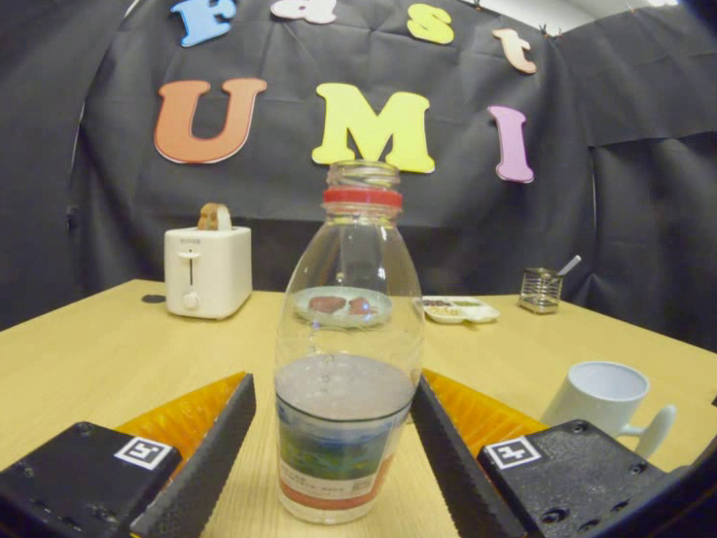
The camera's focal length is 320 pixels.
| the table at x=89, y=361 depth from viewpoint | 10.1 inches. |
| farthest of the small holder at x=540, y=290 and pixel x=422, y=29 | Pixel x=422, y=29. |
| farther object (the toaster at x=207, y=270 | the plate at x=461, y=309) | The plate. |
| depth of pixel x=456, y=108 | 34.4 inches. |
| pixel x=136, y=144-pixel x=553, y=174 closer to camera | Pixel x=136, y=144. |
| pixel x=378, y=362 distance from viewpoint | 4.4 inches. |
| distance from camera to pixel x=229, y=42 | 27.2 inches. |
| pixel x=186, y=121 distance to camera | 27.5 inches. |
